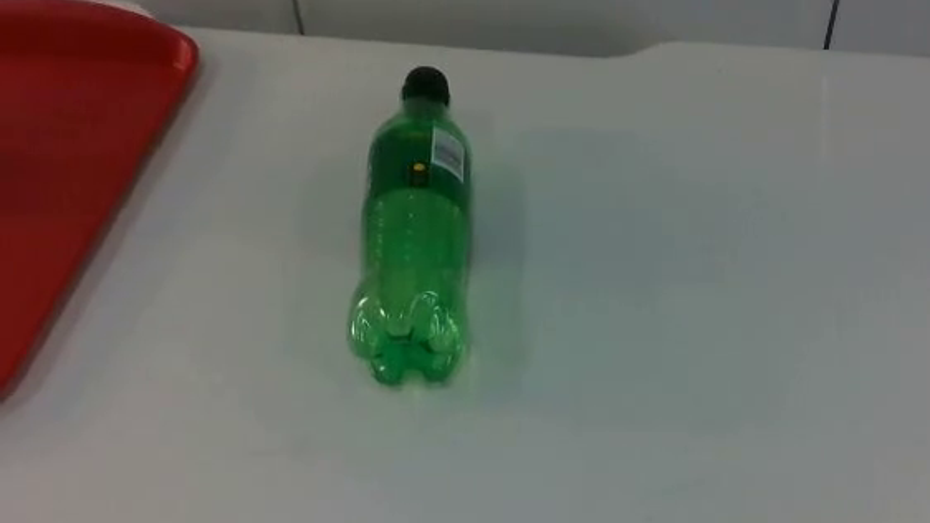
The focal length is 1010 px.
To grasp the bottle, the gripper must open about 5.8 centimeters.
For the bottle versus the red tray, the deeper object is the red tray.
